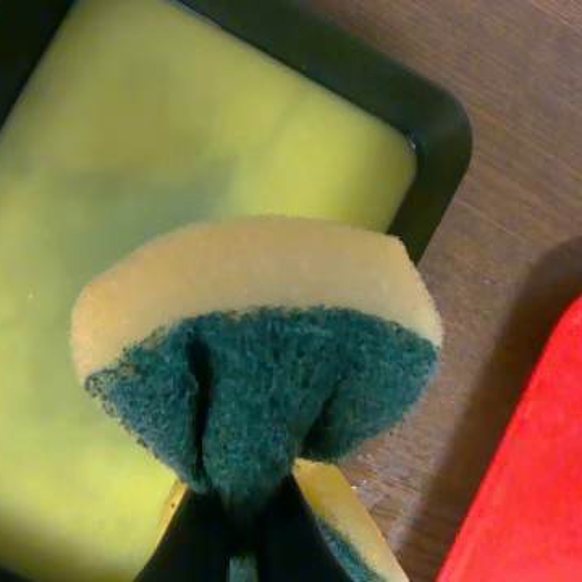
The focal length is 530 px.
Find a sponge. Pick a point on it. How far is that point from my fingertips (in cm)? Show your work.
Where the fingertips would meet: pixel (244, 478), depth: about 9.5 cm
Sponge: pixel (256, 330), depth: about 6.3 cm
Ahead = object depth - fingertip depth = 6.3 - 9.5 = -3.2 cm
Right of the fingertips: about 0.2 cm
Down from the fingertips: about -2.9 cm
Straight-line distance = sqrt(ahead^2 + right^2 + down^2) = sqrt((-3.2)^2 + 0.2^2 + (-2.9)^2) = 4.3 cm
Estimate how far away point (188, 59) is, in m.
0.235
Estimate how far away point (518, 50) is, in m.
0.253
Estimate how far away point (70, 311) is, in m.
0.232
